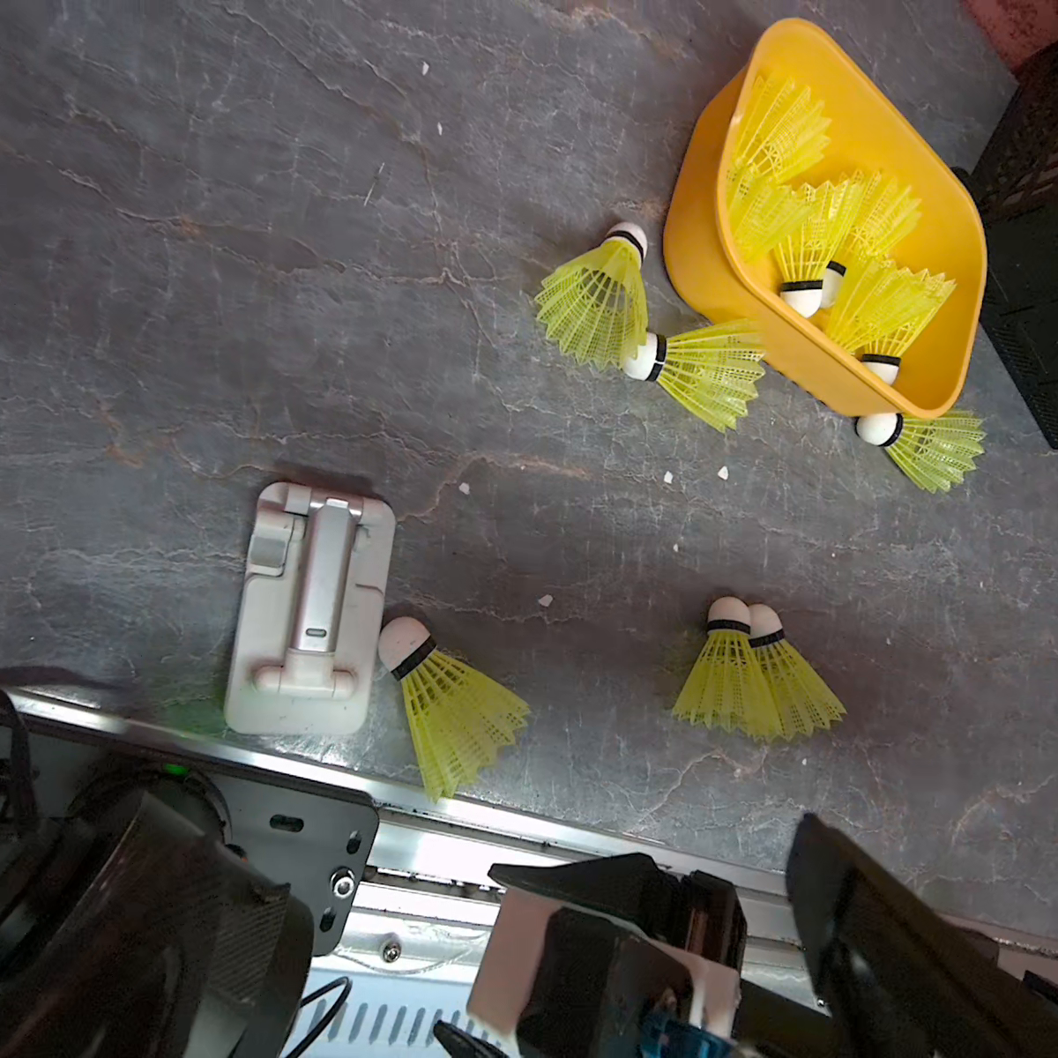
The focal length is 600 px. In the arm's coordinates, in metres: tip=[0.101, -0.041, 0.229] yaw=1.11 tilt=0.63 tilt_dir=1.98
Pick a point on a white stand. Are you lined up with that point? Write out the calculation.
White stand: at (309, 606)
Where the gripper would land if it went straight down: (325, 641)
Error right in the image ≈ -0.006 m
Error up in the image ≈ 0.016 m
Image right, in the arm's axes = (cos(yaw), sin(yaw)) = (cos(1.11), sin(1.11)) = (0.445, 0.896)
Image up, in the arm's axes = (-sin(yaw), cos(yaw)) = (-0.896, 0.445)
Move = error right × image right + error up × image up = -0.006 × (0.445, 0.896) + 0.016 × (-0.896, 0.445) = (-0.017, 0.002) m
Goal = tip + move = (0.101, -0.041) + (-0.017, 0.002) = (0.084, -0.039) m
Distance to move = √((-0.017)² + 0.002²) = 0.017 m
Lined up (within 0.02 m)? 0.017 < 0.02, so yes
